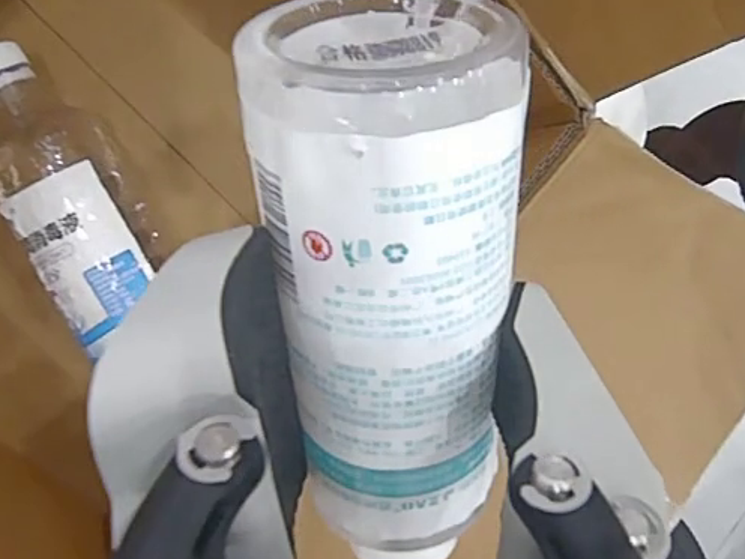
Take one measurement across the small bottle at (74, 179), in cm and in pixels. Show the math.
True size ≈ 5.8 cm
Endpoints: (6, 220), (119, 153)
Size in the image = √((119 − 6)² + (220 − 153)²) = 131 px
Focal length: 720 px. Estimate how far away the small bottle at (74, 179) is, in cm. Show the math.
Depth = focal length × true size / size in the image = 720 × 5.8 / 131 = 31.9 cm
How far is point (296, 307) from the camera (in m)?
0.112
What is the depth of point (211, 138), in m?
0.405
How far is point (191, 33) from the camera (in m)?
0.395
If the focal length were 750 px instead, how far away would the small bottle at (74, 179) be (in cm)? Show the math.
Depth = focal length × true size / size in the image = 750 × 5.8 / 131 = 33.2 cm
